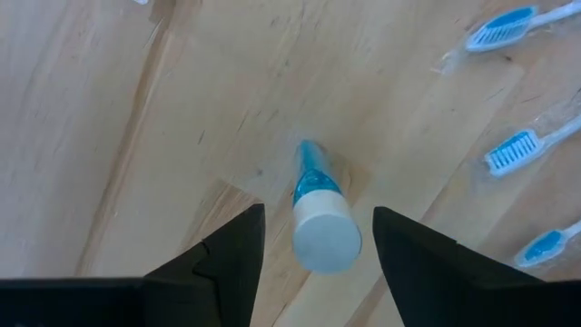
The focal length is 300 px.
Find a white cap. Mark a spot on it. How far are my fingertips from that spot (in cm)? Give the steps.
Where the fingertips would meet: pixel (320, 218), depth ≈ 11.0 cm
White cap: pixel (328, 235), depth ≈ 8.1 cm
Ahead = object depth − fingertip depth = 8.1 − 11.0 = -2.9 cm
Right of the fingertips ≈ -0.1 cm
Down from the fingertips ≈ 0.0 cm
Distance = √(ahead² + right² + down²) = √((-2.9)² + (-0.1)² + 0.0²) = 2.9 cm
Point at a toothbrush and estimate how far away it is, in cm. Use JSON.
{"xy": [523, 148], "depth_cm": 16.0}
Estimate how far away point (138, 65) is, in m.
0.143
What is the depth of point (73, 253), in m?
0.169
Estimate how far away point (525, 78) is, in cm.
15.2
